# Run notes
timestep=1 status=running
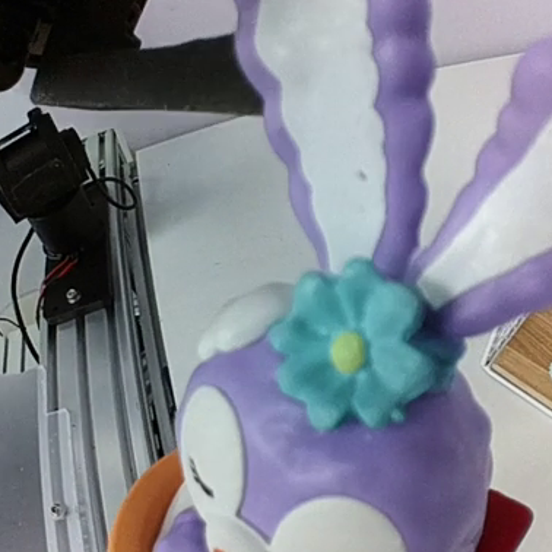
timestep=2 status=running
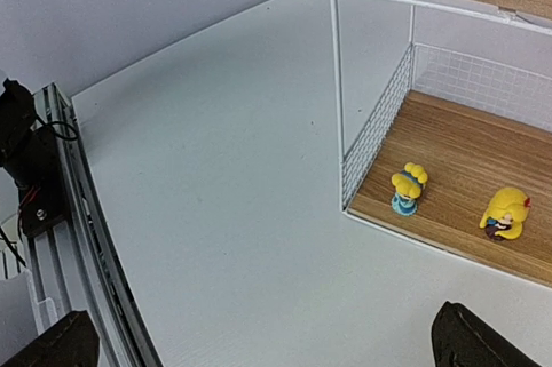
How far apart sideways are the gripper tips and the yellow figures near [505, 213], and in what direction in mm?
Right 204 mm
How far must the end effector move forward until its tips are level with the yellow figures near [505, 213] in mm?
164 mm
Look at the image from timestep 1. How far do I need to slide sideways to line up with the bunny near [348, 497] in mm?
Right 7 mm
